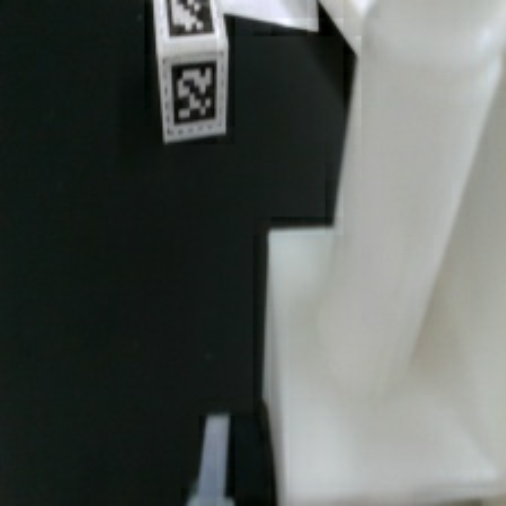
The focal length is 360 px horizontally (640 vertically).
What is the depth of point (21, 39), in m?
0.187
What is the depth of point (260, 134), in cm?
18.2
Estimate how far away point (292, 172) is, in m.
0.176
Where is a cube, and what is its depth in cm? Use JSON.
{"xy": [193, 44], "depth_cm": 15.4}
